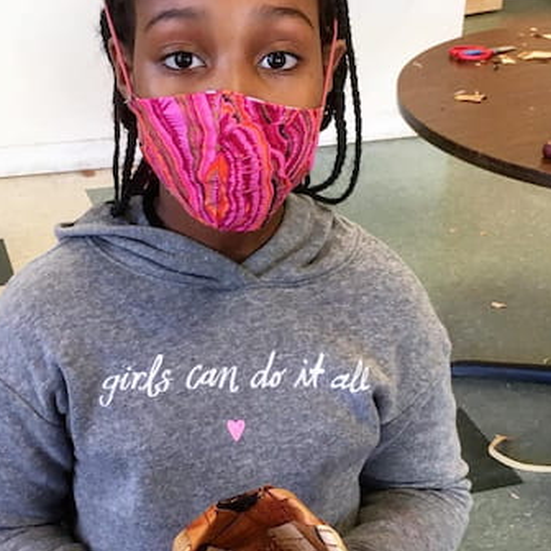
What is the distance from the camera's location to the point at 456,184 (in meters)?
3.49

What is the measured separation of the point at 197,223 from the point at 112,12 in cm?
18

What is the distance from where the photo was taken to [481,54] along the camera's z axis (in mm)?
2358

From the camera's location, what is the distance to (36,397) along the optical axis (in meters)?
0.76

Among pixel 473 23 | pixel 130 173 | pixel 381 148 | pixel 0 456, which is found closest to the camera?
pixel 0 456

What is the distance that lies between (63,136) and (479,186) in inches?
54.2

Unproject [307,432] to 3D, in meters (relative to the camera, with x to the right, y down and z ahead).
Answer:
(0.02, 0.12, 0.80)

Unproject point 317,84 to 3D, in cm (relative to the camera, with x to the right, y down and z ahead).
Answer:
(3, -15, 83)

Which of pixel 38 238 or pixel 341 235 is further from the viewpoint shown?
pixel 38 238

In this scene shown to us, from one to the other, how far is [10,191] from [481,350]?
1625 millimetres

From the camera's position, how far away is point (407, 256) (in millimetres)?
2984

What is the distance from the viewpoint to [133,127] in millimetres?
920

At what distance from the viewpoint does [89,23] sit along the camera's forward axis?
10.9ft

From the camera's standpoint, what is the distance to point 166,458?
30.5 inches

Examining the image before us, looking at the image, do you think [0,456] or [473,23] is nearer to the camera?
[0,456]

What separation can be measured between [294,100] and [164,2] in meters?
0.12

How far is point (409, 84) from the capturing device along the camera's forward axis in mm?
2200

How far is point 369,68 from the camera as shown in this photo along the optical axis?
12.1 ft

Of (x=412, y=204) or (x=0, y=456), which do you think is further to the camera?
(x=412, y=204)

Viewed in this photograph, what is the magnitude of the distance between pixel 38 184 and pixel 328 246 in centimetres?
270

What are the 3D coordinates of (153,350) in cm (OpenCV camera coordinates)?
(-9, 5, 77)

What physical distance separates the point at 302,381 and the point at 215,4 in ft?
0.92

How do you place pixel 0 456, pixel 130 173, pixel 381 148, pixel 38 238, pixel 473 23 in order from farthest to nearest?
pixel 473 23
pixel 381 148
pixel 38 238
pixel 130 173
pixel 0 456
